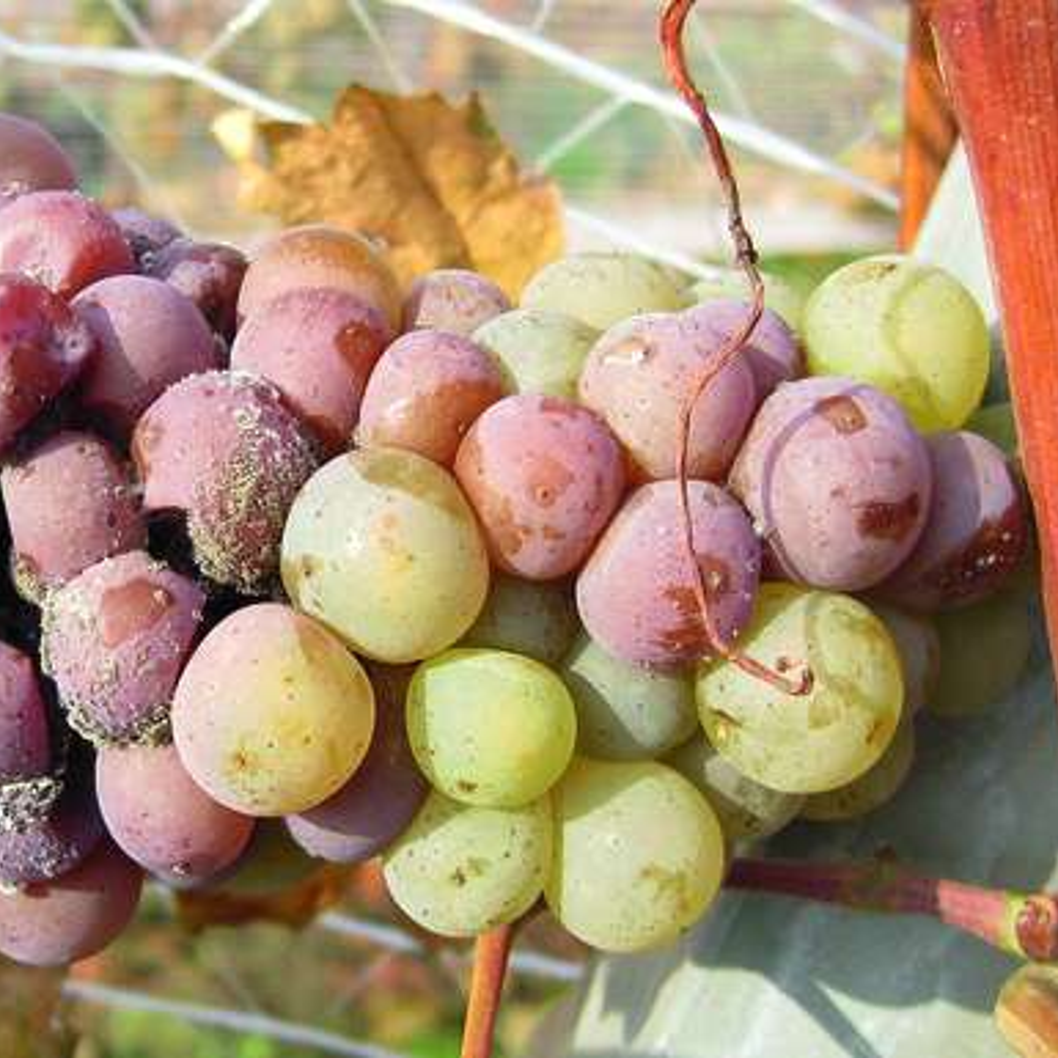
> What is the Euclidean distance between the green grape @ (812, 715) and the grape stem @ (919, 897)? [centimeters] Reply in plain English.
2.7 centimeters
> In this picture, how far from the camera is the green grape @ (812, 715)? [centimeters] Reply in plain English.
That's 20.5 centimeters.
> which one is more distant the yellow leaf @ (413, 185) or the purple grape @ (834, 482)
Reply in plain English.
Looks like the yellow leaf.
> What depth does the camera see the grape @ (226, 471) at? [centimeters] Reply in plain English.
Looks like 20.5 centimeters.
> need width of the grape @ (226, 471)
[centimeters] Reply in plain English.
Just about 1.3 centimeters.
